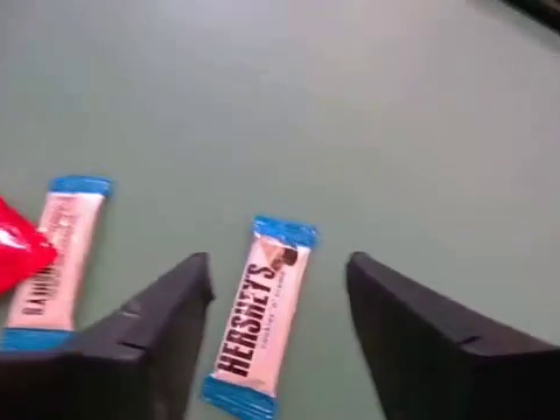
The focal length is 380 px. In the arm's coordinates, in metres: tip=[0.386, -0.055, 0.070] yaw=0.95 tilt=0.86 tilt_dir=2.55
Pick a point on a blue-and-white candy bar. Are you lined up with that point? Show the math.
Blue-and-white candy bar: at (257, 306)
Spot straight below the gripper: (276, 329)
Error right in the picture ≈ -0.009 m
Error up in the picture ≈ 0.011 m
Picture right, in the arm's axes = (cos(yaw), sin(yaw)) = (cos(0.95), sin(0.95)) = (0.582, 0.813)
Picture up, in the arm's axes = (-sin(yaw), cos(yaw)) = (-0.813, 0.582)
Move = error right · picture right + error up · picture up = -0.009 · (0.582, 0.813) + 0.011 · (-0.813, 0.582) = (-0.014, -0.001) m
New position = tip + move = (0.386, -0.055) + (-0.014, -0.001) = (0.372, -0.056) m
Length of the move = √((-0.014)² + (-0.001)²) = 0.014 m
Lined up (within 0.02 m)? 0.014 < 0.02, so yes
